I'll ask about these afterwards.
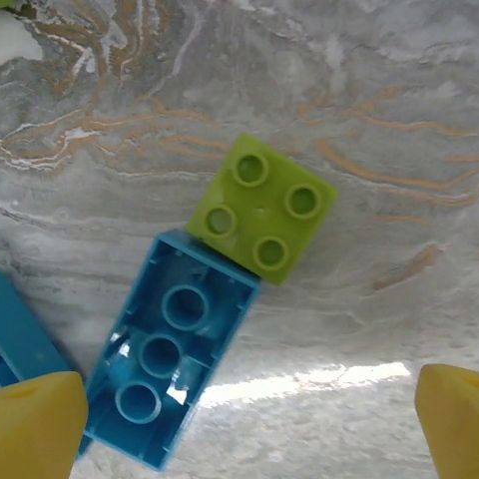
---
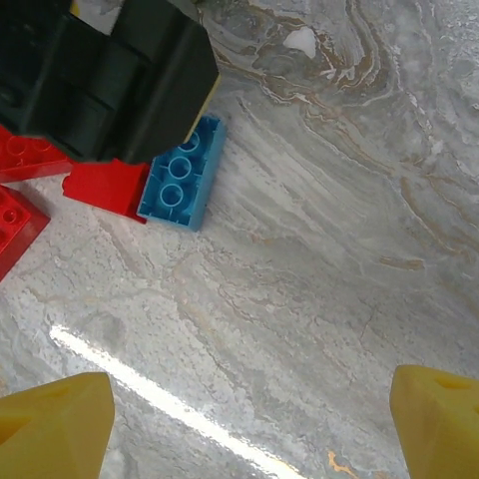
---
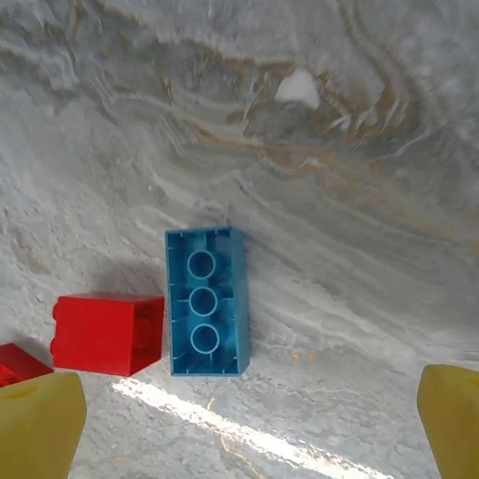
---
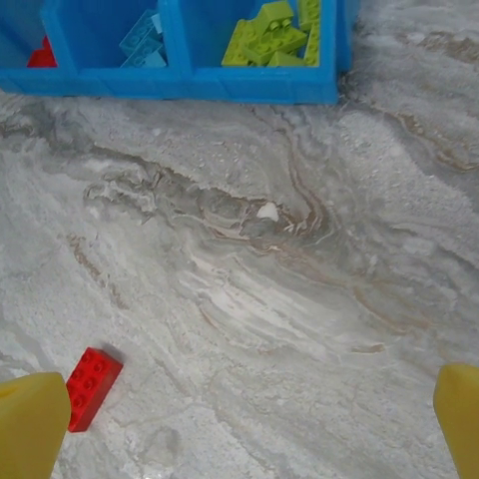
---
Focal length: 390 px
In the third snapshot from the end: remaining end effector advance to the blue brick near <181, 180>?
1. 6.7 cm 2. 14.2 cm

2

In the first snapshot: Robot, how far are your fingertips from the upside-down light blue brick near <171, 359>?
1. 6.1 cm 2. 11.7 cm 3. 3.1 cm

3

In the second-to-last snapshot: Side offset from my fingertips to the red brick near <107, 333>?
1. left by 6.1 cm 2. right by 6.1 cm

1

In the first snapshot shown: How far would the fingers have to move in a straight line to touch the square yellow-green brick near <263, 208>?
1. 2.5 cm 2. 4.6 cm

2

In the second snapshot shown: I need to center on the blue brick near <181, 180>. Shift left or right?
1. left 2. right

1

